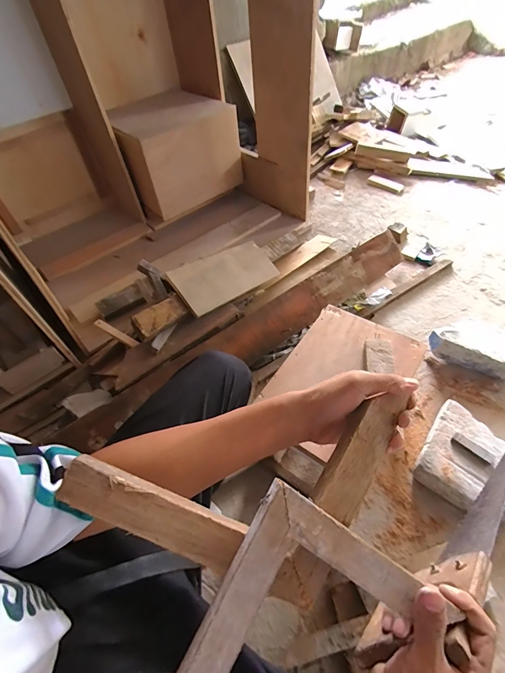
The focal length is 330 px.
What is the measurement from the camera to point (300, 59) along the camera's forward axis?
3.332ft

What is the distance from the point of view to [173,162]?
1.144m

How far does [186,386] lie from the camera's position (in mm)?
538

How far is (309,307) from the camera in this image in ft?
3.251

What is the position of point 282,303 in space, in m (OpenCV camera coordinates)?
(0.087, -0.096, 0.971)

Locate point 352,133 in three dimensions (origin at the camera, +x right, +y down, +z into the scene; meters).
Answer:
(0.514, -1.039, 1.705)

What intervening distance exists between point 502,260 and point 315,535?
4.152 feet

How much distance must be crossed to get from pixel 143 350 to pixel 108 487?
0.619 m

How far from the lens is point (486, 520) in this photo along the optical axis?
41.0 centimetres

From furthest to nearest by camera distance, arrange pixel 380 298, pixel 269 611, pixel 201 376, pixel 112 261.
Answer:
1. pixel 112 261
2. pixel 380 298
3. pixel 269 611
4. pixel 201 376

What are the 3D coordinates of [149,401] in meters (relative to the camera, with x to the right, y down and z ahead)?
(-0.167, 0.105, 0.537)

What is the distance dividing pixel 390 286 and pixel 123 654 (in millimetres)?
1096

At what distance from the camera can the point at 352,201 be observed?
1.475 meters

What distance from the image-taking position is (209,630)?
260mm

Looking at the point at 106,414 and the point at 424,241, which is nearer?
the point at 106,414

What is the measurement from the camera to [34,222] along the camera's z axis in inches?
50.57

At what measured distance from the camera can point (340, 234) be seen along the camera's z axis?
4.380 ft

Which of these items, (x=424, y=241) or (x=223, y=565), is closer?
(x=223, y=565)

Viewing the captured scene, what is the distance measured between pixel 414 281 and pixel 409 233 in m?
0.292

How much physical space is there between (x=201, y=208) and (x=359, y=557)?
1.367m

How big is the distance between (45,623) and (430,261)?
4.179ft

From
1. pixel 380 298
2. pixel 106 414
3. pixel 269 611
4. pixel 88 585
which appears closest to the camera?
pixel 88 585

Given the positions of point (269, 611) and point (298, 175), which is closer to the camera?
point (269, 611)
